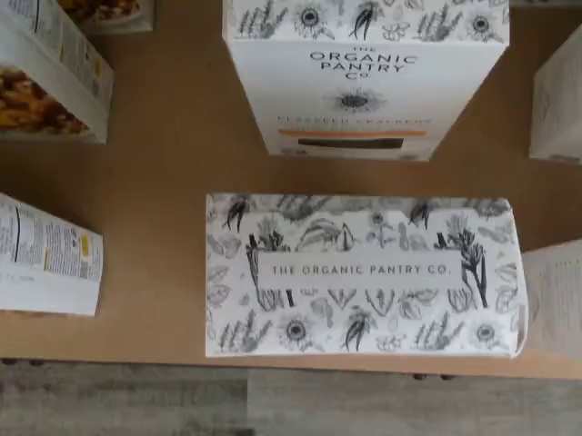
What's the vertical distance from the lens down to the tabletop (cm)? about 39.6 cm
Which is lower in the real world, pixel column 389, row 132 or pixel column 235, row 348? pixel column 389, row 132
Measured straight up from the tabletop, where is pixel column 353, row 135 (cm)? about 6.1 cm
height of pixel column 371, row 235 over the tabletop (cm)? about 19.0 cm
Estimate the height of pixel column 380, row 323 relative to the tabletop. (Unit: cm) about 18.5 cm
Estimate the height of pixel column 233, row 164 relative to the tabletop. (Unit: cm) about 0.0 cm
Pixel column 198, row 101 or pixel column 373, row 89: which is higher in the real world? pixel column 373, row 89
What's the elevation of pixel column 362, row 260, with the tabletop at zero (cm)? about 18.9 cm
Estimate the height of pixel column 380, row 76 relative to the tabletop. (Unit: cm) about 14.6 cm
